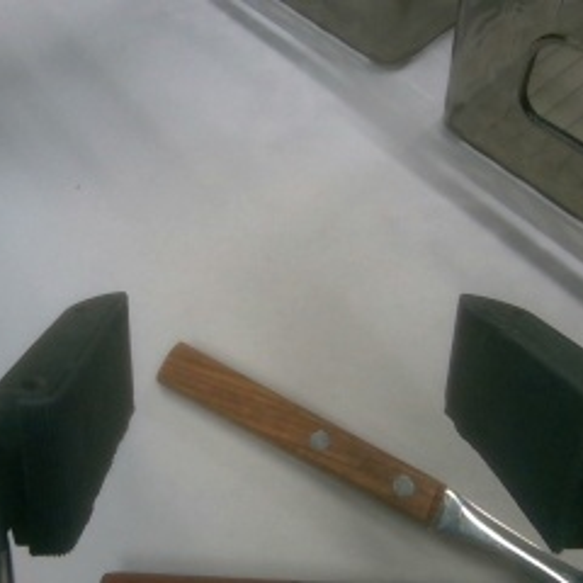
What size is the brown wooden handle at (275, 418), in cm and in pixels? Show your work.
True span: about 9.7 cm
Edges: (165, 359), (439, 507)
Apparent span = sqrt((439 - 165)^2 + (507 - 359)^2) = 311 px
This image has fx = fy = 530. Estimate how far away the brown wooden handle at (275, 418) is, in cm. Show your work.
Depth = focal length * true span / apparent span = 530 * 9.7 / 311 = 16.5 cm
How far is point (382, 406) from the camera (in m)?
0.17
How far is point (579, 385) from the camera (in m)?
0.07
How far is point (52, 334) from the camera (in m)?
0.08
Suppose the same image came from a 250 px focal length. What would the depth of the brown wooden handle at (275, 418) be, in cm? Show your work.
Depth = focal length * true span / apparent span = 250 * 9.7 / 311 = 7.8 cm
